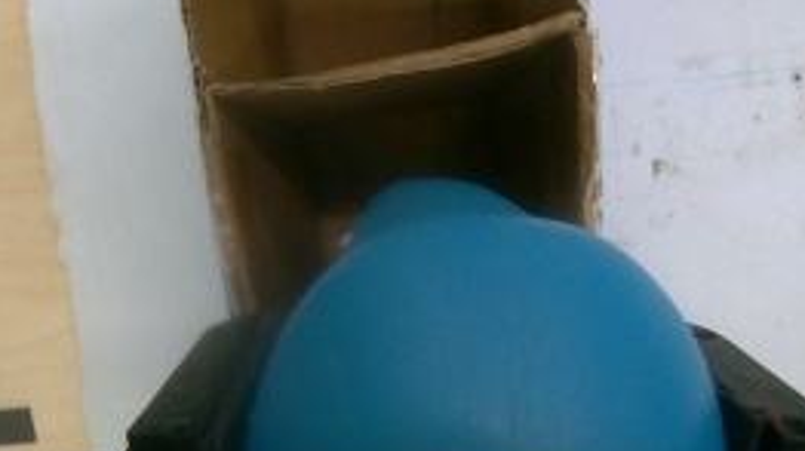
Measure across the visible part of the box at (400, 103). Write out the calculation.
Actual span ~ 9.9 cm
Edge pixels: (204, 132), (590, 76)
Span in pixels = sqrt((590 - 204)**2 + (132 - 76)**2) = 390 px
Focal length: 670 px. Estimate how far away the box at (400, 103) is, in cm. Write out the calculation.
Distance from the camera = focal length * actual span / span in pixels = 670 * 9.9 / 390 = 17.0 cm
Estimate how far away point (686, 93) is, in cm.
32.3
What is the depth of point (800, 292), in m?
0.34
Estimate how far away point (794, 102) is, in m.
0.32
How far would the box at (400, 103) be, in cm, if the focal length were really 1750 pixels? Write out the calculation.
Distance from the camera = focal length * actual span / span in pixels = 1750 * 9.9 / 390 = 44.4 cm
